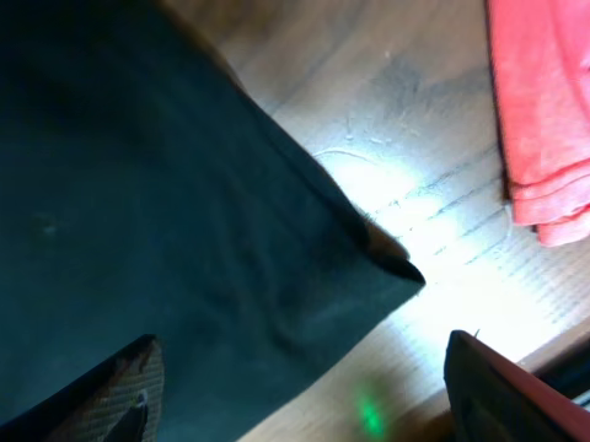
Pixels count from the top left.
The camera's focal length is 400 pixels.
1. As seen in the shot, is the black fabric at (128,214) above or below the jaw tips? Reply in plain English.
The black fabric at (128,214) appears above the jaw tips in the shot.
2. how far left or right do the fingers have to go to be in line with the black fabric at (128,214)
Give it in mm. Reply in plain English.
To line the gripper up with the black fabric at (128,214), it needs to move 60 mm to the left.
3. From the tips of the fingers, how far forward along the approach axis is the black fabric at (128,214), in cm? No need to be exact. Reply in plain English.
In the pointing direction, the distance still to close between the jaws and the black fabric at (128,214) is 5 cm.
